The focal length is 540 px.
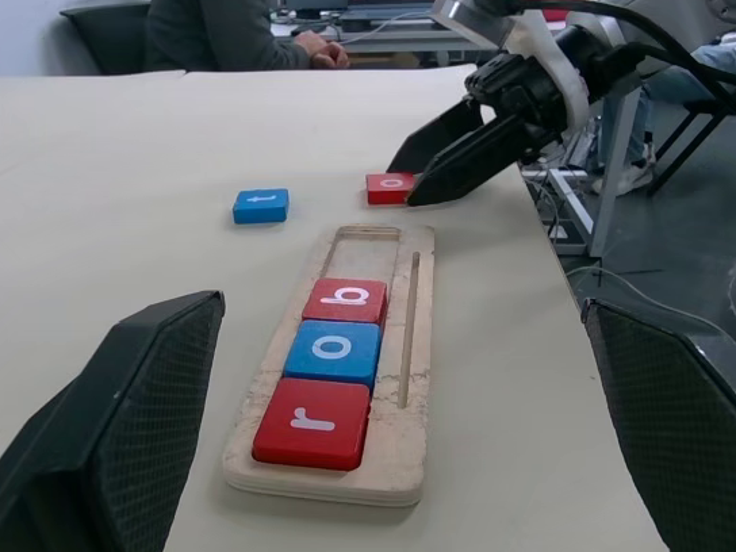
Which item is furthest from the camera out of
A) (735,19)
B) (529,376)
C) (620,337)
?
(735,19)

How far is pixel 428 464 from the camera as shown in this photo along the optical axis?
15.3 centimetres

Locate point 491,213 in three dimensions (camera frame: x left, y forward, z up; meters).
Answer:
(-0.069, 0.295, 0.035)

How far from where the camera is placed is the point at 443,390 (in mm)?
178

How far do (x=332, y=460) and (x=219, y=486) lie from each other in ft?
0.107

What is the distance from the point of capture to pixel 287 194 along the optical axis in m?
0.308

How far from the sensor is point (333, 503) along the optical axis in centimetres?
14.3

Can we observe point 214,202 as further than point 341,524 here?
Yes

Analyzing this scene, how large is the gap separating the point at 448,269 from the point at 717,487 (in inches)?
7.33

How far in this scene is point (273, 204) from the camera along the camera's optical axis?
295 mm

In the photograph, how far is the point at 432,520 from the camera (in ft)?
0.452

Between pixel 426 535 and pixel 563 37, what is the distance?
0.873 feet

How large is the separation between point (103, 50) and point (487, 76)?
2.970ft

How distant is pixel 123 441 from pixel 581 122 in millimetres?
280

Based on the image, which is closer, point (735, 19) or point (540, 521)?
point (540, 521)

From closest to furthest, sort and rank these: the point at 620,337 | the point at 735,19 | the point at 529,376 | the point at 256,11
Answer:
the point at 620,337, the point at 529,376, the point at 735,19, the point at 256,11

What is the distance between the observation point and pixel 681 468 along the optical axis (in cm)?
7.1

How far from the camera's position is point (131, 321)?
7.7cm

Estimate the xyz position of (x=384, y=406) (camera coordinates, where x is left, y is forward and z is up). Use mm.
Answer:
(-5, 164, -41)

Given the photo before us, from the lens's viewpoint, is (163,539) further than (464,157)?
No

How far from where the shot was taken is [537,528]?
0.134 metres

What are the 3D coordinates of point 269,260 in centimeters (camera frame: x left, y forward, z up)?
(4.8, 26.0, 0.7)
